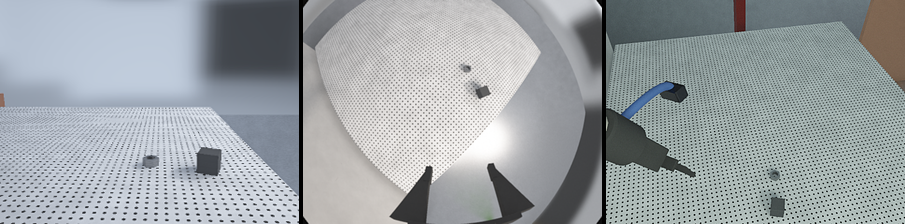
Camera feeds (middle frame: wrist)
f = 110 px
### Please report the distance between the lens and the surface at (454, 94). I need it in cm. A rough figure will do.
About 38 cm

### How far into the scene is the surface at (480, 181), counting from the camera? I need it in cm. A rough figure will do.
About 129 cm

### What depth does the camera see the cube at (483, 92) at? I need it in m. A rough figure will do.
About 0.37 m

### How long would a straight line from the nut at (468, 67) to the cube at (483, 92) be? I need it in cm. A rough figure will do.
About 11 cm

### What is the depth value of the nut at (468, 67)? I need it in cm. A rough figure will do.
About 39 cm

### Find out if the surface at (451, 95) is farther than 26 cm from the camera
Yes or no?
Yes

